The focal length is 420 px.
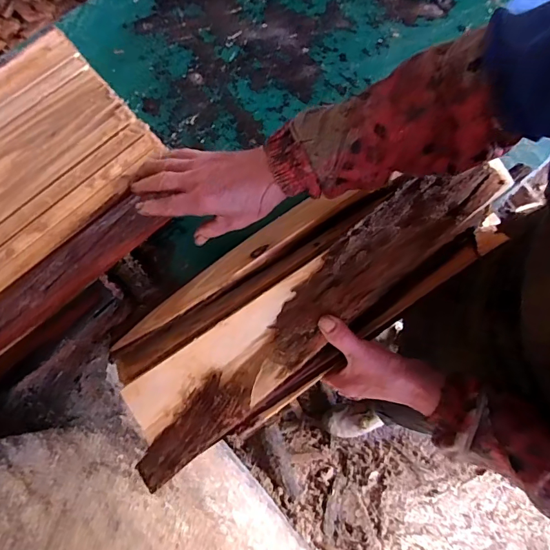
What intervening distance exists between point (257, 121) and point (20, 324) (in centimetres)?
41.4

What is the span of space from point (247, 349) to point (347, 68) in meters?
0.46

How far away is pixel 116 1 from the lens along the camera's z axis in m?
0.68

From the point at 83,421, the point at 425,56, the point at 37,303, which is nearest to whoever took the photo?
the point at 425,56

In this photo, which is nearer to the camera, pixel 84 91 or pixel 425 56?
pixel 425 56

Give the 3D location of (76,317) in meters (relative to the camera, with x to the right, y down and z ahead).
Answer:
(-0.248, 0.054, 0.521)

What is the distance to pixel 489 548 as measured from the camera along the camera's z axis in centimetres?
120.4

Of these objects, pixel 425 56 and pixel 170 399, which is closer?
pixel 425 56

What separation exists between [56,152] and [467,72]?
448 mm

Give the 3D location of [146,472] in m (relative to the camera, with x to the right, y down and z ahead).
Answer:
(-0.132, 0.203, 0.430)

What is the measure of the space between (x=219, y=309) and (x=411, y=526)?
1.13 metres

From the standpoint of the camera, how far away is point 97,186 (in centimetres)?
48.5

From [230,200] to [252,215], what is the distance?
0.03m

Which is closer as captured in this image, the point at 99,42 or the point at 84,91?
the point at 84,91

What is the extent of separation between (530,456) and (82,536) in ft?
1.38

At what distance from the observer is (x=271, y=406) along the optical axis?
0.49 m

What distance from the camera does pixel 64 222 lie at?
47.3 centimetres

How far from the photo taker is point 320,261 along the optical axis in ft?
1.55

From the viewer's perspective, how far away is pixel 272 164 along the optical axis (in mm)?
406

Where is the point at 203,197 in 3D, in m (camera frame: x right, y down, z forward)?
(-0.071, -0.076, 0.410)

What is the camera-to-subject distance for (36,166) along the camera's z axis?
48.9 cm

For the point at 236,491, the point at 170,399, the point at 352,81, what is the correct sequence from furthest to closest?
1. the point at 236,491
2. the point at 352,81
3. the point at 170,399

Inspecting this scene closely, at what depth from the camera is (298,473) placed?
1239 mm
